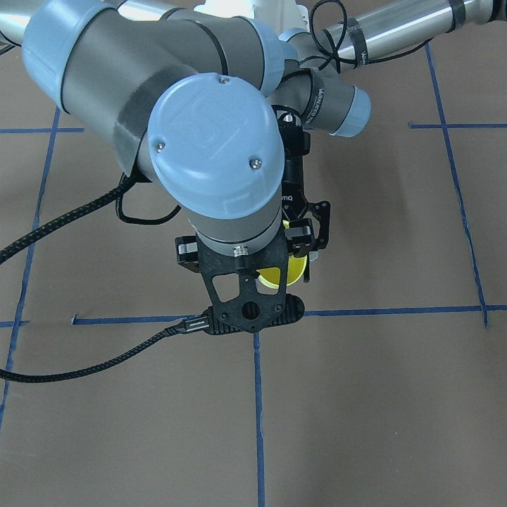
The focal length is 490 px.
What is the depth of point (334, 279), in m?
0.869
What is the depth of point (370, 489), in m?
0.731
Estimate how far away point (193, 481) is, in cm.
72.6
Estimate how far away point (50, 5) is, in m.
0.309
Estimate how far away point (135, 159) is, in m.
0.307
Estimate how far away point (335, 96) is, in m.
0.696
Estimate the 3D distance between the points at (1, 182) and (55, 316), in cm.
30.6
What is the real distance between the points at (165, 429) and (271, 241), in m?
0.478
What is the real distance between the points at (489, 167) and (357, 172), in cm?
26.9
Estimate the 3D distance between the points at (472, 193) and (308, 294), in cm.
39.6
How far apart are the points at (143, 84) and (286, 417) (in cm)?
60.0
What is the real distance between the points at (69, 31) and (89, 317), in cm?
60.2
